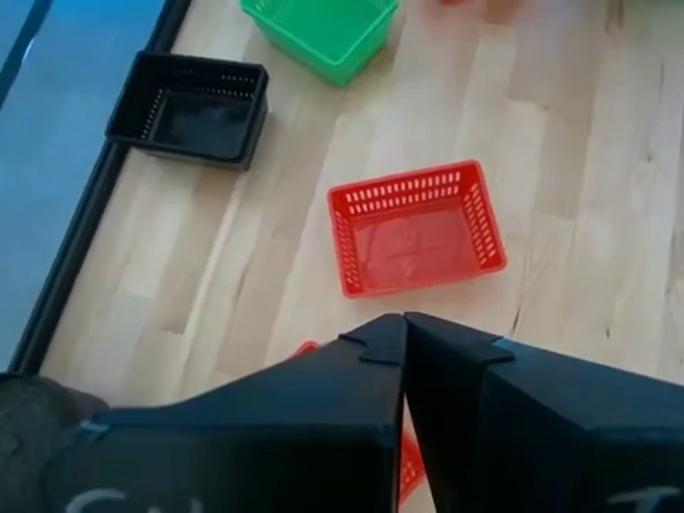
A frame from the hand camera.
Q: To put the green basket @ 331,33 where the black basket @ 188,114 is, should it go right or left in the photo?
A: left
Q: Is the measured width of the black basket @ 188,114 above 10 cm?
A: Yes
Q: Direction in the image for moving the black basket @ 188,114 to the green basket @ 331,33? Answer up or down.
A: up
